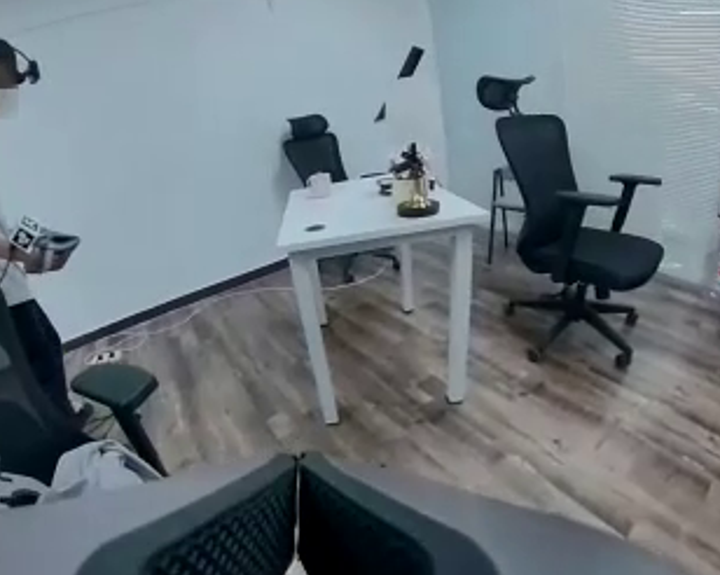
<question>The surface at (153, 68) — depth? (Unit: metres) Number only.</question>
<answer>1.85</answer>
<question>Which is farther from the spot the photo was taken from, the surface at (585, 442) or the surface at (265, 258)?</question>
<answer>surface at (265, 258)</answer>
<question>Work out how far the white table at (377, 216) is from the camera's viewpoint. (Unit: metres) Number only.</question>
<answer>1.08</answer>
<question>How far is the white table at (377, 216) located from the surface at (265, 258)? (Unit: metres) Number only.</question>
<answer>1.82</answer>
<question>How much depth separates the surface at (421, 316) from the surface at (351, 293)? (Unit: metres) Number only.</question>
<answer>0.34</answer>
<question>Please verify whether the lens is less than 1 metre from the surface at (611, 125). Write 1 for yes and 0 for no.</question>
<answer>0</answer>
<question>Determine whether the surface at (57, 40) is located at a distance greater than 0.76 metres from the camera. Write 1 for yes and 0 for no.</question>
<answer>1</answer>
